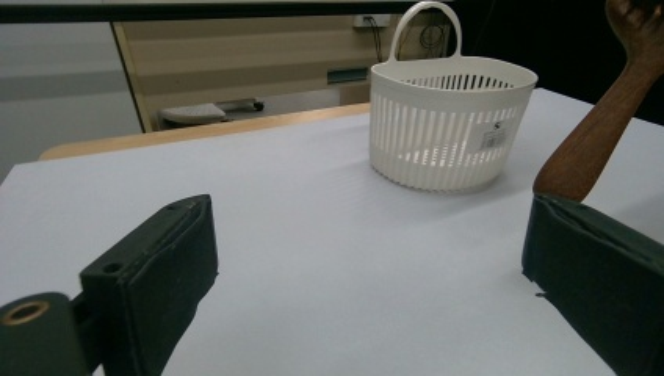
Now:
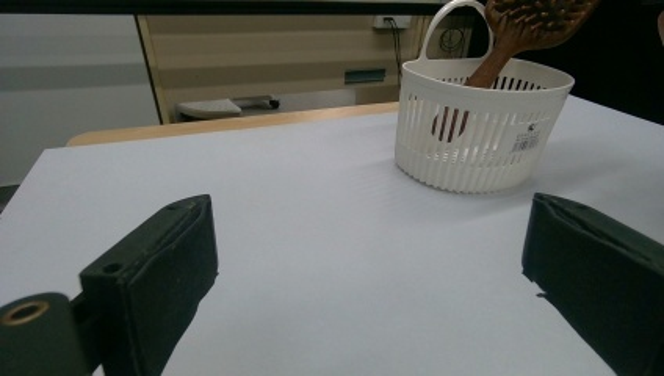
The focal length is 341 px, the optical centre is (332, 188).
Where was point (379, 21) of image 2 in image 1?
[359, 20]
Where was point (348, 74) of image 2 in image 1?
[331, 74]
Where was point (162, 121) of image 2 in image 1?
[144, 129]
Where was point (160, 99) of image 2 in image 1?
[141, 106]
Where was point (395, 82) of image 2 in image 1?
hidden
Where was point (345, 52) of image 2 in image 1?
[326, 52]
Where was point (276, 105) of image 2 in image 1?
[260, 108]
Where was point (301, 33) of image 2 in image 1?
[281, 35]
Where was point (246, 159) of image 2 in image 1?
[222, 166]
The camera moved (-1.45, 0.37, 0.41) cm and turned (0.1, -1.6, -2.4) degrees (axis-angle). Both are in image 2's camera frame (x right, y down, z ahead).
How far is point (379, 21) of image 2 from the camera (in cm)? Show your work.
In image 1: (359, 20)
Lens distortion: small
Without the rotation = (359, 20) rotated by (-0.1, 1.6, 2.4) degrees = (376, 22)
Parallax in x = 376 - 379 = -3 px, too small to triangulate
Depth ≈ 147.3 cm
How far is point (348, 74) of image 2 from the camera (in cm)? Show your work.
In image 1: (331, 74)
Lens distortion: small
Without the rotation = (331, 74) rotated by (-0.1, 1.6, 2.4) degrees = (345, 75)
Parallax in x = 345 - 348 = -3 px, too small to triangulate
Depth ≈ 156.3 cm
